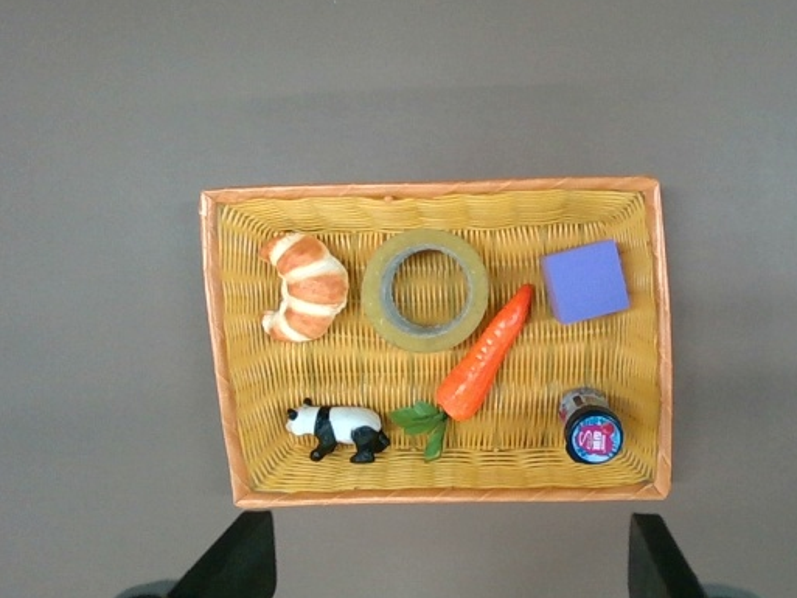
Please state the horizontal and vertical adjustment that aligns the gripper's axis with the tray at (x=222, y=345). In inches, please. Answer in a sentence. -> Getting the TCP in line with the tray at (x=222, y=345) takes 8.9 in to the left and 0.4 in up.
Is the tray at (x=222, y=345) beyond where the jaws end up after a 5.9 in advance along their pointing direction? Yes or no? -> Yes
